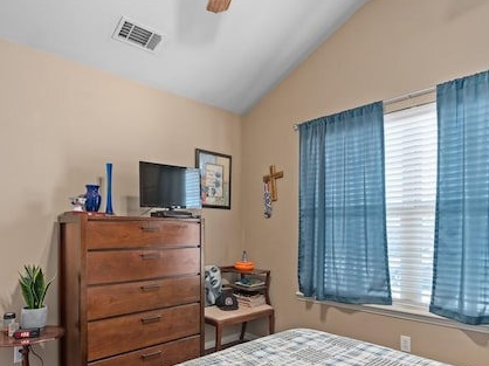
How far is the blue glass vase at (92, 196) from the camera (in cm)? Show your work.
Edges: (92, 184), (92, 212)
Real span ≈ 19.6 cm
Span in the image = 212 − 184 = 28 px
Focal length ≈ 350 px
Distance = focal length × real span / span in the image = 350 × 19.6 / 28 = 245.0 cm
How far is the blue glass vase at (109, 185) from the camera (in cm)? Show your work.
Edges: (109, 162), (109, 214)
Real span ≈ 38.6 cm
Span in the image = 214 − 162 = 52 px
Distance = focal length × real span / span in the image = 350 × 38.6 / 52 = 259.8 cm
